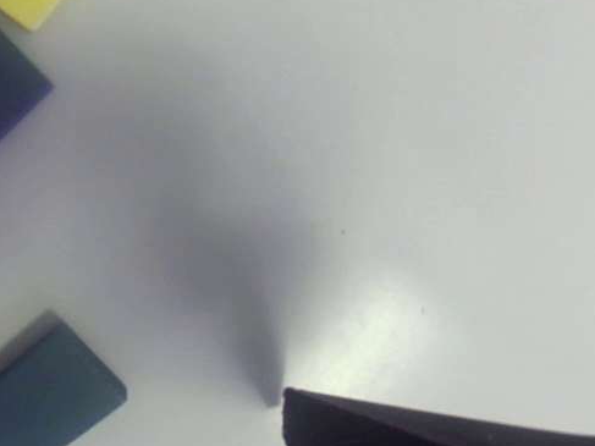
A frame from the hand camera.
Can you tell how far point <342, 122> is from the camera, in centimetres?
Roughly 11.5 cm.
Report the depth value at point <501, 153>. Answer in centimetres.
Roughly 12.8 cm.
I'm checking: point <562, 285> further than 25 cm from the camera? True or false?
False.
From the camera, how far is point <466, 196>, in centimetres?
Roughly 12.7 cm.
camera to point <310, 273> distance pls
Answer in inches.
Roughly 4.7 in.
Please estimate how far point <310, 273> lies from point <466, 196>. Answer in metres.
Roughly 0.041 m.
